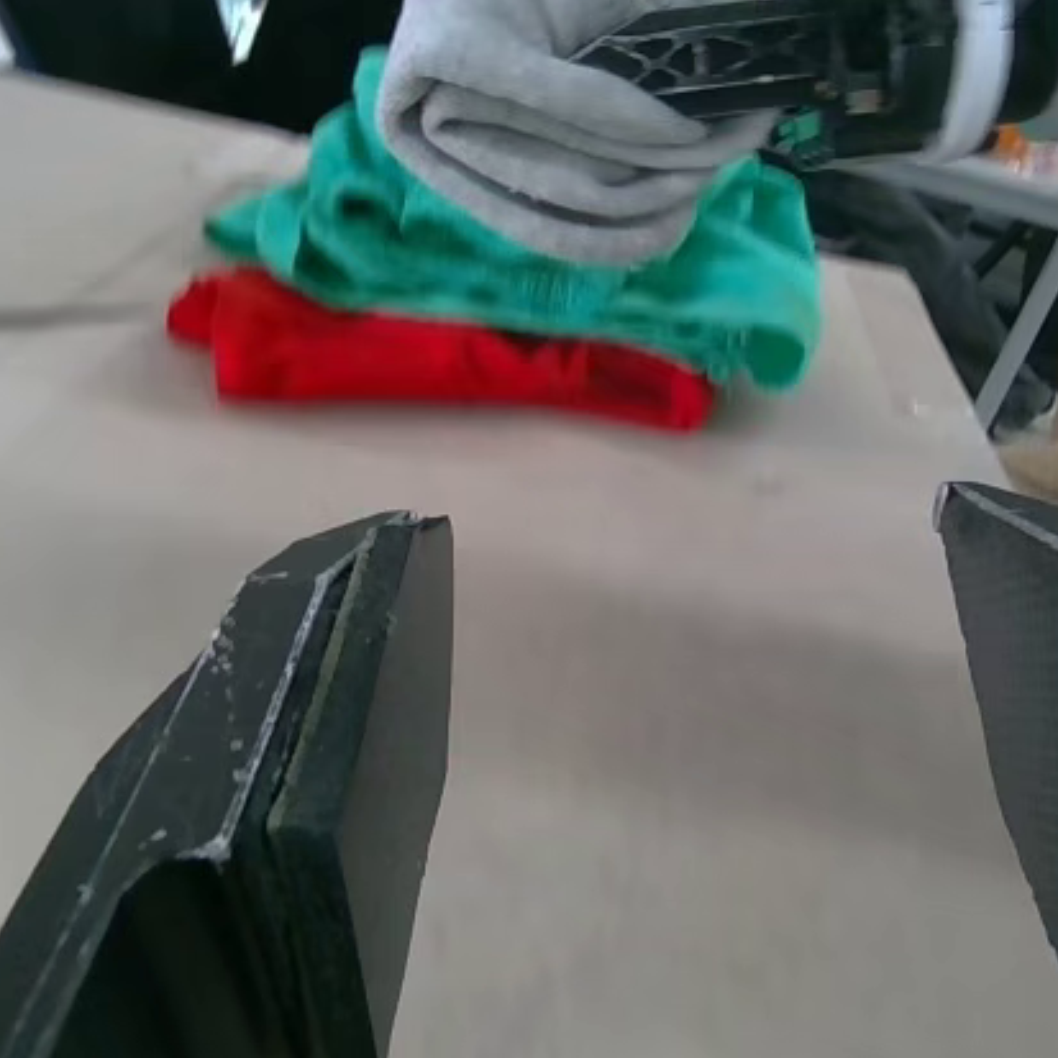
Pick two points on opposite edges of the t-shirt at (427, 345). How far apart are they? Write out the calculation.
Physical span ≈ 17.8 cm
Opposite edges: (166, 329), (675, 362)
Apparent span = √((675 − 166)² + (362 − 329)²) = 510 px
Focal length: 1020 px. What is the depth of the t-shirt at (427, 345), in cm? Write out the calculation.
Distance from the camera = focal length × physical span / apparent span = 1020 × 17.8 / 510 = 35.6 cm
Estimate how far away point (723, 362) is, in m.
0.371
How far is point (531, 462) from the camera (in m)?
0.339
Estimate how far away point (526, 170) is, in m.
0.240
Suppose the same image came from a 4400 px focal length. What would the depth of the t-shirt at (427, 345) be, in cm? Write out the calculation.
Distance from the camera = focal length × physical span / apparent span = 4400 × 17.8 / 510 = 153.6 cm
